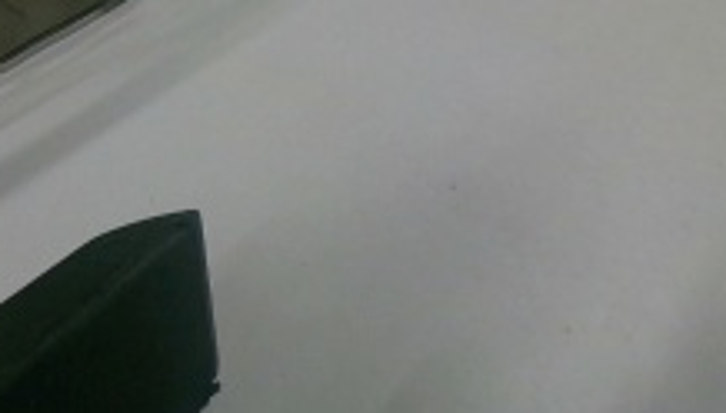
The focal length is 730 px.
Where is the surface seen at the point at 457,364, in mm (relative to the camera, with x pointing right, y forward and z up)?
(18, 136, -30)

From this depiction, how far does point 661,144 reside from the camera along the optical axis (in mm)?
162

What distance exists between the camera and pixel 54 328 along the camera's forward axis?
0.070 metres

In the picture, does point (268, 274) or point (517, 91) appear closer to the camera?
point (268, 274)

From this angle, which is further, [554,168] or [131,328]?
[554,168]

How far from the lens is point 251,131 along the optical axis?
17.0 centimetres

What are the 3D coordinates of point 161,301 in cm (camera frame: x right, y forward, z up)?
(-2.1, 8.4, -1.0)

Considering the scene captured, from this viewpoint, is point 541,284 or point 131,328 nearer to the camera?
point 131,328

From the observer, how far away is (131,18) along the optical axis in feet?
0.631

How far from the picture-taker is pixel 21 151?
6.71 inches

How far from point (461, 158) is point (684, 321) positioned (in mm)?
60

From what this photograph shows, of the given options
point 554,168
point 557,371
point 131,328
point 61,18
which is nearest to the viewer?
point 131,328

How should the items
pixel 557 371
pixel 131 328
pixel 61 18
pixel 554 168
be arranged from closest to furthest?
pixel 131 328, pixel 557 371, pixel 554 168, pixel 61 18

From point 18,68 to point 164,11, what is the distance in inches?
1.40

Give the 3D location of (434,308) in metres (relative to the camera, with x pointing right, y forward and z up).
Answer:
(0.014, 0.143, -0.020)

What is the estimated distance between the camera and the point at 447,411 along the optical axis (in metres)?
0.131

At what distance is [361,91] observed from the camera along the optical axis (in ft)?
0.575

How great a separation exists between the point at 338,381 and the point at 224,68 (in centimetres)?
8.4

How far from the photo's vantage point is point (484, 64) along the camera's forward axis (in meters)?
0.178

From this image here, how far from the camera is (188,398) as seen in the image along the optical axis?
89mm

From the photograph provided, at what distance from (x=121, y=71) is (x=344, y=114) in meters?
0.054

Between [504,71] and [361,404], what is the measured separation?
8.9 centimetres

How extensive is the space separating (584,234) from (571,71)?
0.159ft
